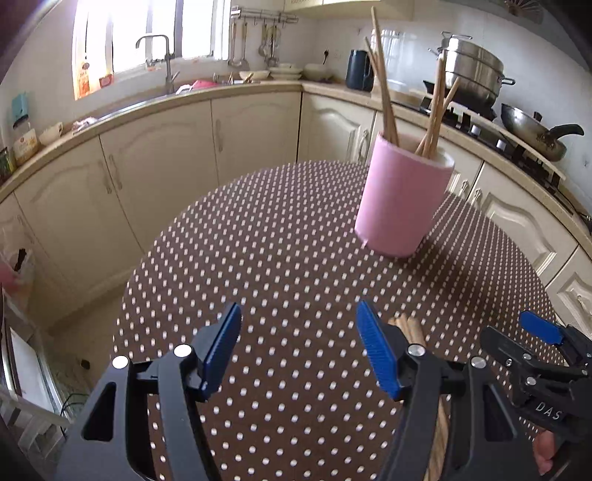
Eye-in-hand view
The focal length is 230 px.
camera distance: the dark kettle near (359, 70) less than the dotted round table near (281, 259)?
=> nope
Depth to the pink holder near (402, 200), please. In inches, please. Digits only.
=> 7.4
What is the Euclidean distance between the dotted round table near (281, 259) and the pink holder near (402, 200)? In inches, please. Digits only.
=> 5.0
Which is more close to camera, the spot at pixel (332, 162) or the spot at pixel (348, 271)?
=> spot at pixel (348, 271)
